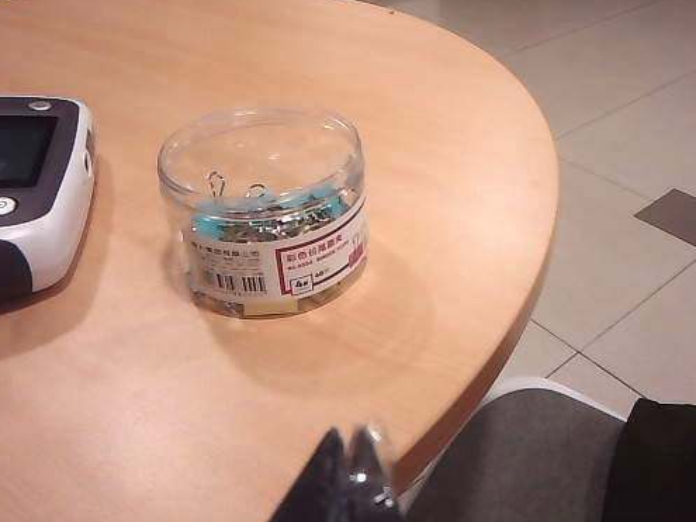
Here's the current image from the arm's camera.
How wide do my fingers need to spread to hold the clip jar located at 263,213 in cm?
9.1
What is the distance between the camera and the white-and-grey controller located at 7,199 in cm?
31.4
What depth does the camera see the clip jar located at 263,213 at in cm?
28.0
